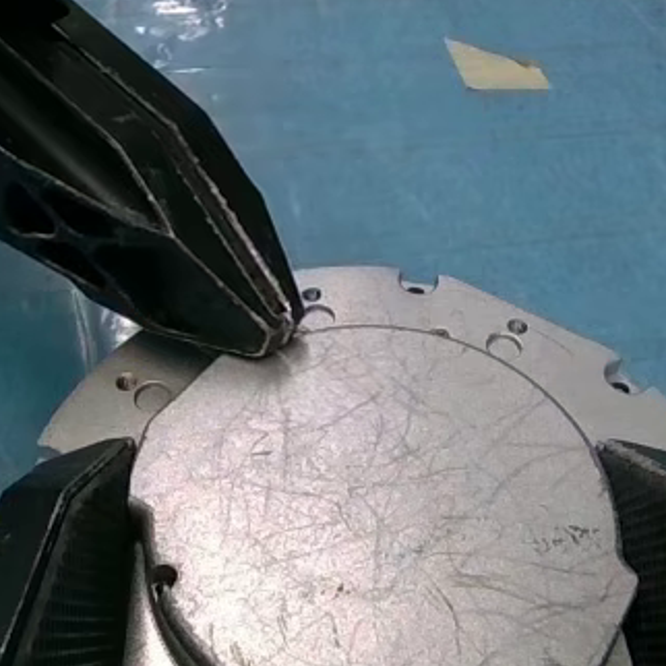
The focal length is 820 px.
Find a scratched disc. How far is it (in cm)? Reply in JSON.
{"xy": [391, 582], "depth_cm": 8.6}
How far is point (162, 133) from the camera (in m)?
0.107
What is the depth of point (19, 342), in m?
0.168
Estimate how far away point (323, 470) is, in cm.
9.5
